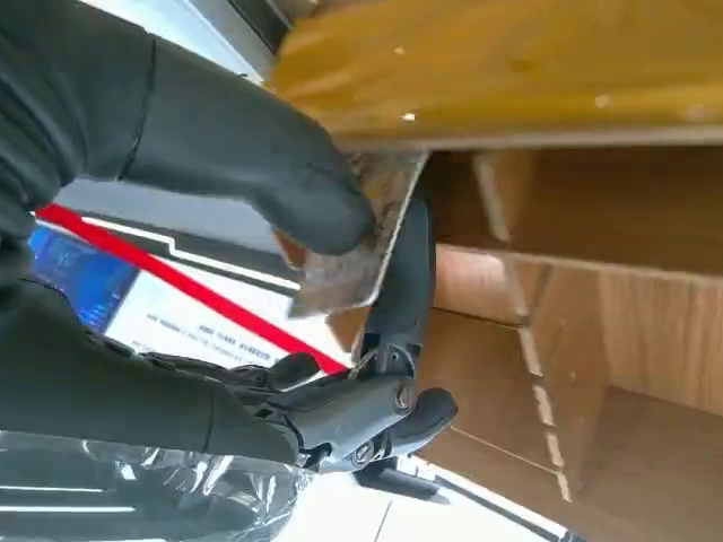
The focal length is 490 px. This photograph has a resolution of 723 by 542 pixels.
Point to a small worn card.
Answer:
(354,268)

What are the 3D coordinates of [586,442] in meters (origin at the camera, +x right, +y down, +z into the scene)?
(0.095, 0.073, 0.204)

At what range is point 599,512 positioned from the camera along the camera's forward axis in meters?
0.198

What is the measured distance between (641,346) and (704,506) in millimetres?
63

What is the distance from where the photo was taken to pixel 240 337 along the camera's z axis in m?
3.634

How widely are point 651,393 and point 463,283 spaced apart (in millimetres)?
93

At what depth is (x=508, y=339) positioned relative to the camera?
0.232m

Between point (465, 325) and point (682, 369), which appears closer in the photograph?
point (682, 369)

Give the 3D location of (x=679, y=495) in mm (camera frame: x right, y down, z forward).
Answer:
(124, 88, 186)

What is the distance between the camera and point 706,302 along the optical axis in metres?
0.161

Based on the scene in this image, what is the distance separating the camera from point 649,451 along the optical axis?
198mm

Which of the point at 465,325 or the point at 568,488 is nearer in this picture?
the point at 568,488

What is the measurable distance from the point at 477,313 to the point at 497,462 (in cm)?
7.1

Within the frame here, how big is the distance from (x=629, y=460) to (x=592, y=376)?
0.137ft

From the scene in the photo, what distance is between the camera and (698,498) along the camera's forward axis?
18.2 cm

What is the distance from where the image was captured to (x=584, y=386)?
0.188 meters

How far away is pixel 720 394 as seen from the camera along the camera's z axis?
184 millimetres
